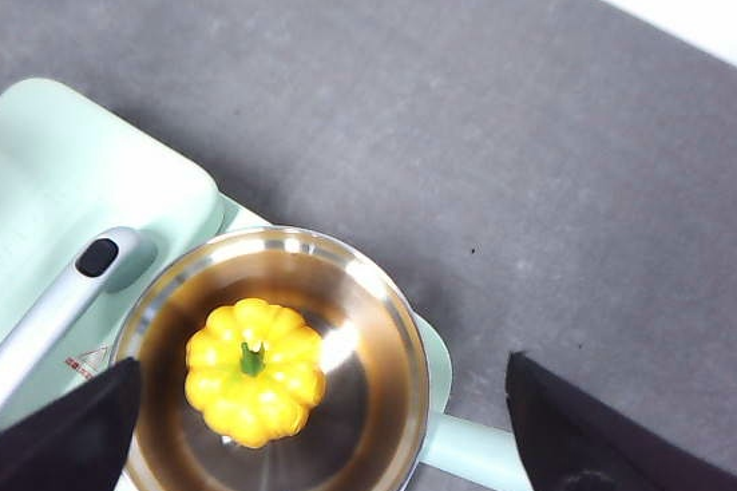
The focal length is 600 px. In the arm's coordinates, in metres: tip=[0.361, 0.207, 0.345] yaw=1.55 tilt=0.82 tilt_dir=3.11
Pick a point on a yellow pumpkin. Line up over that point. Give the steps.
Yellow pumpkin: pixel (254, 368)
Spot straight below the gripper: (315, 463)
Offset right in the image ≈ -0.033 m
Offset up in the image ≈ 0.045 m
Image right, in the arm's axes = (cos(yaw), sin(yaw)) = (cos(1.55), sin(1.55)) = (0.021, 1.000)
Image up, in the arm's axes = (-sin(yaw), cos(yaw)) = (-1.000, 0.021)
Move = offset right × image right + offset up × image up = -0.033 × (0.021, 1.000) + 0.045 × (-1.000, 0.021) = (-0.046, -0.032) m
Target = tip + move = (0.361, 0.207) + (-0.046, -0.032) = (0.315, 0.175) m
Length of the move = √((-0.046)² + (-0.032)²) = 0.056 m
Lined up to begin with (within 0.02 m)? 0.056 ≥ 0.02, so no
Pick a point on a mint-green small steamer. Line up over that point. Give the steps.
Mint-green small steamer: pixel (58, 179)
Spot straight below the gripper: (315, 463)
Offset right in the image ≈ -0.160 m
Offset up in the image ≈ 0.162 m
Image right, in the arm's axes = (cos(yaw), sin(yaw)) = (cos(1.55), sin(1.55)) = (0.021, 1.000)
Image up, in the arm's axes = (-sin(yaw), cos(yaw)) = (-1.000, 0.021)
Move = offset right × image right + offset up × image up = -0.160 × (0.021, 1.000) + 0.162 × (-1.000, 0.021) = (-0.165, -0.157) m
Target = tip + move = (0.361, 0.207) + (-0.165, -0.157) = (0.196, 0.050) m
Length of the move = √((-0.165)² + (-0.157)²) = 0.228 m
Lined up to begin with (within 0.02 m)? 0.228 ≥ 0.02, so no
